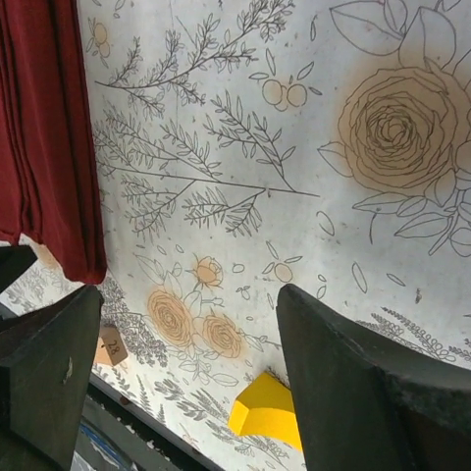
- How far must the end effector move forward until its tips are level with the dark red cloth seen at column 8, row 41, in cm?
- 18.3 cm
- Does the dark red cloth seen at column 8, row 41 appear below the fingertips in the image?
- no
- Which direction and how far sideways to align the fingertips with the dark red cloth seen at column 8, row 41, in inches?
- 4.5 in to the left
